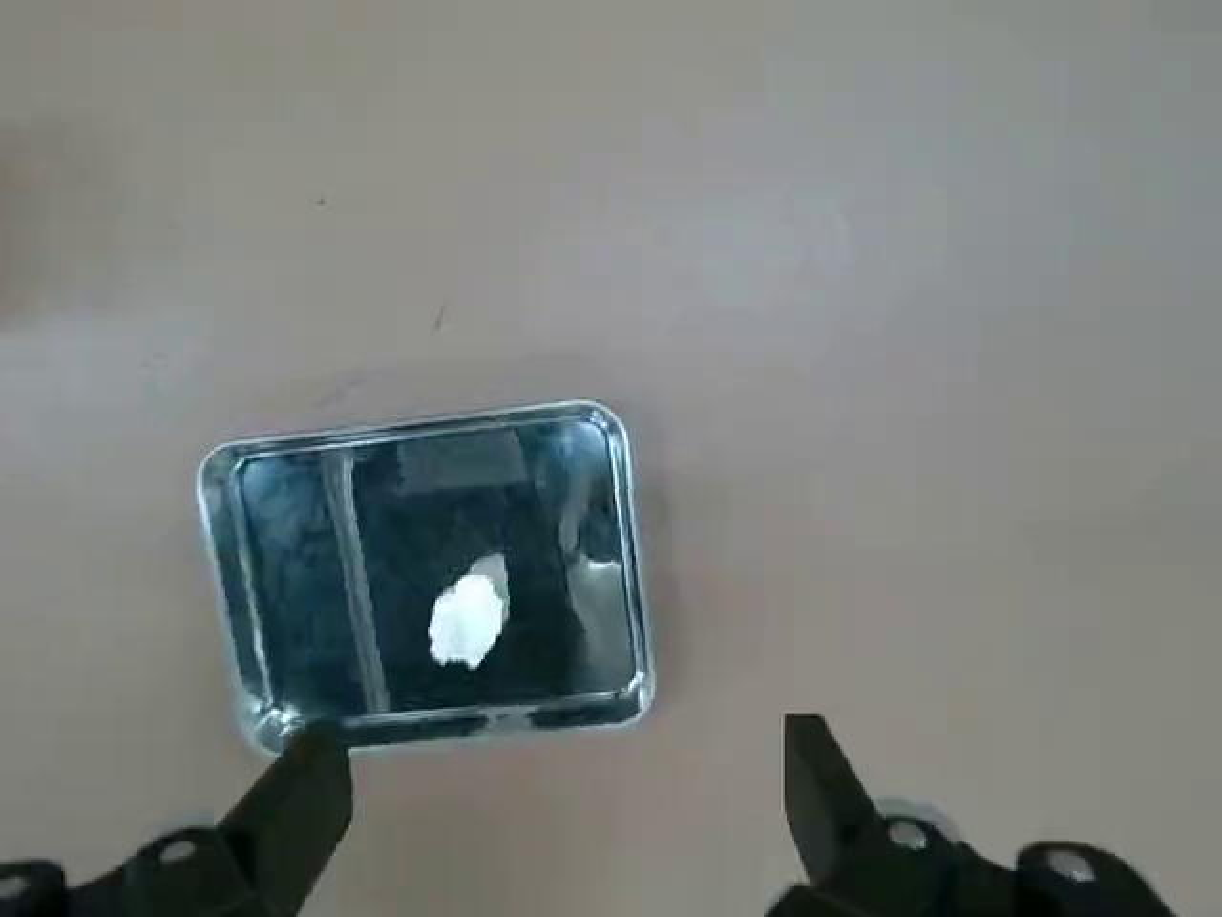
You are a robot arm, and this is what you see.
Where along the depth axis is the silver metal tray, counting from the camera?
Somewhere near 46.6 cm.
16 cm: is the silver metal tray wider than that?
yes
